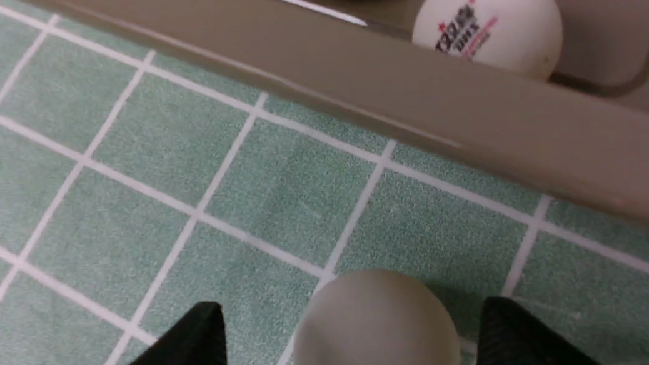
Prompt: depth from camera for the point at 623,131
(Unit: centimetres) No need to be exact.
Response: Its depth is about 9 centimetres.

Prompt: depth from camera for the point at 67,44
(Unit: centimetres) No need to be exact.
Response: Its depth is about 25 centimetres.

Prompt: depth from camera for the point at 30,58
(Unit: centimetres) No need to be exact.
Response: Its depth is about 26 centimetres.

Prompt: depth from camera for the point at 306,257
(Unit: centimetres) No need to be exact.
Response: Its depth is about 19 centimetres.

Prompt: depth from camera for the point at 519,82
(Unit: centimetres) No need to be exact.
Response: Its depth is about 10 centimetres.

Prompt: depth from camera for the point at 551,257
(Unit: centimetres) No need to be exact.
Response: Its depth is about 18 centimetres.

